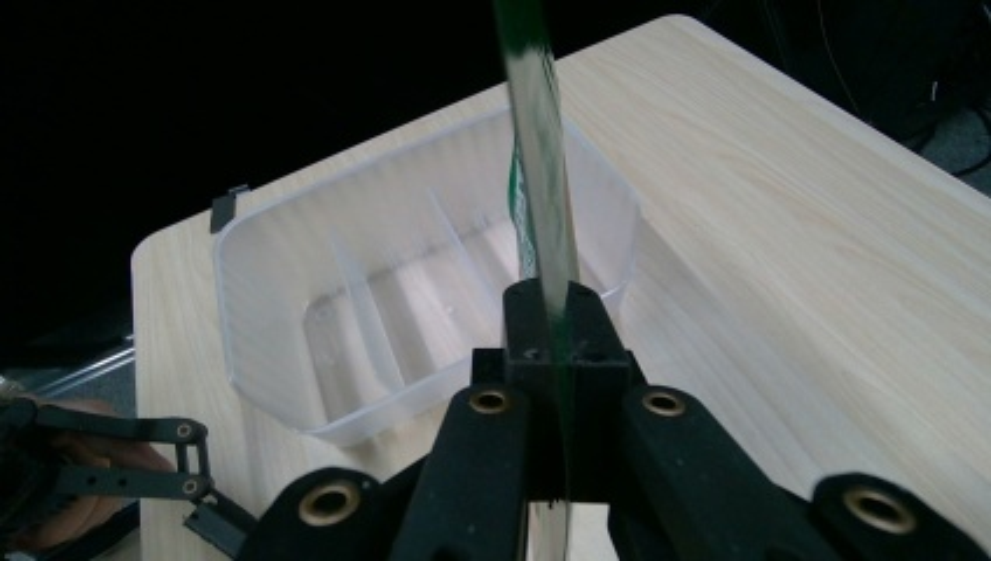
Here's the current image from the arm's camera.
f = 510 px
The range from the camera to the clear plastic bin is 367 mm.
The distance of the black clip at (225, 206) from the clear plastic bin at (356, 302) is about 197 mm.
